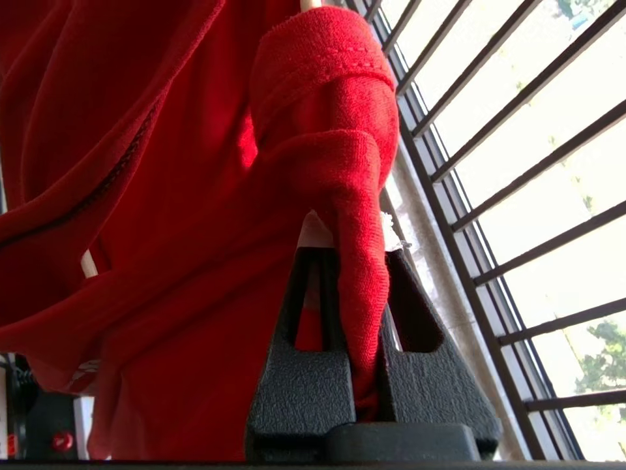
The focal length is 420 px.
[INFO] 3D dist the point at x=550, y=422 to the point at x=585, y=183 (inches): 19
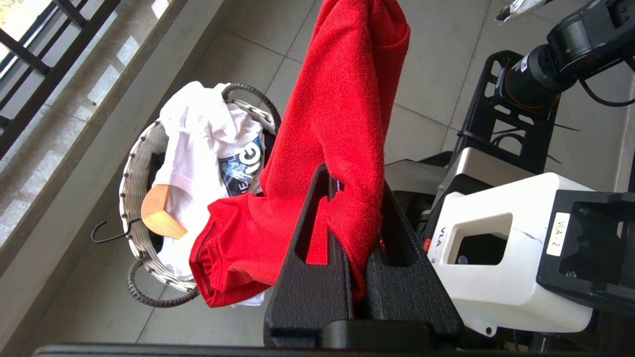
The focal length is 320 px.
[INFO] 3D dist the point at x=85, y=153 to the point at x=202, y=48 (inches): 20
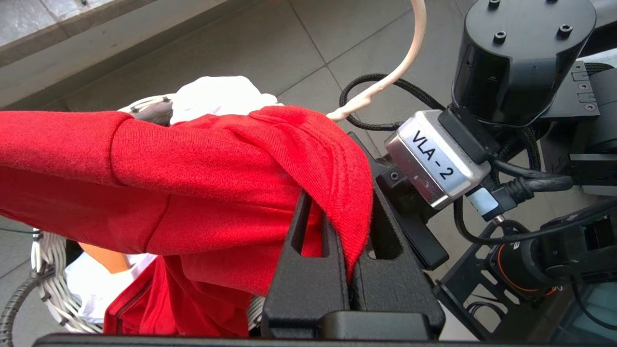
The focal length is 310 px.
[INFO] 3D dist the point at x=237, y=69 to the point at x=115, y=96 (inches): 11
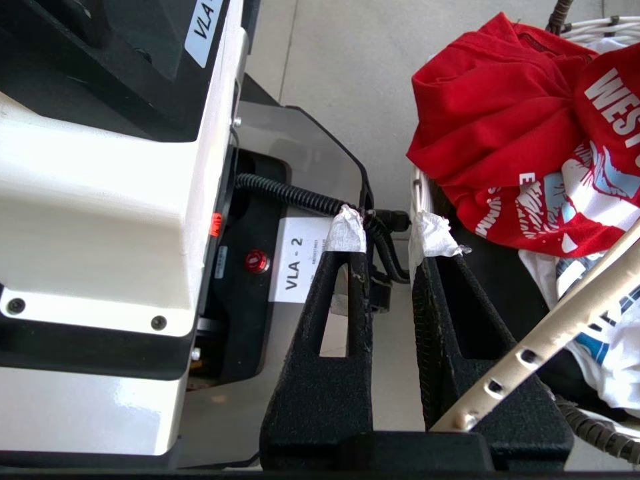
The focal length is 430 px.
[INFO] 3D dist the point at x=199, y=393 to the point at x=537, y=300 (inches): 15
